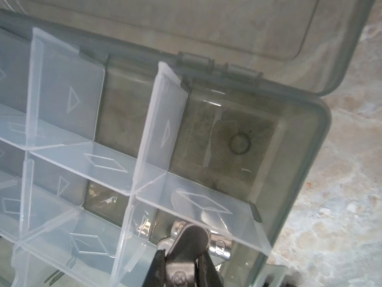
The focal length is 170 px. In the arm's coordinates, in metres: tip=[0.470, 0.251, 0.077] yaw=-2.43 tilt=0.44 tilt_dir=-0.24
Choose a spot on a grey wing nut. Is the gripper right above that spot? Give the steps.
Grey wing nut: at (187, 236)
Spot straight below the gripper: (180, 261)
Offset right in the picture ≈ 0.005 m
Offset up in the picture ≈ 0.015 m
Picture right, in the arm's axes = (cos(yaw), sin(yaw)) = (cos(-2.43), sin(-2.43)) = (-0.757, -0.653)
Picture up, in the arm's axes = (-sin(yaw), cos(yaw)) = (0.653, -0.757)
Move = offset right × picture right + offset up × picture up = 0.005 × (-0.757, -0.653) + 0.015 × (0.653, -0.757) = (0.006, -0.015) m
Target = tip + move = (0.470, 0.251) + (0.006, -0.015) = (0.476, 0.236) m
Distance to move = √(0.006² + (-0.015)²) = 0.016 m
Lined up (within 0.02 m)? 0.016 < 0.02, so yes
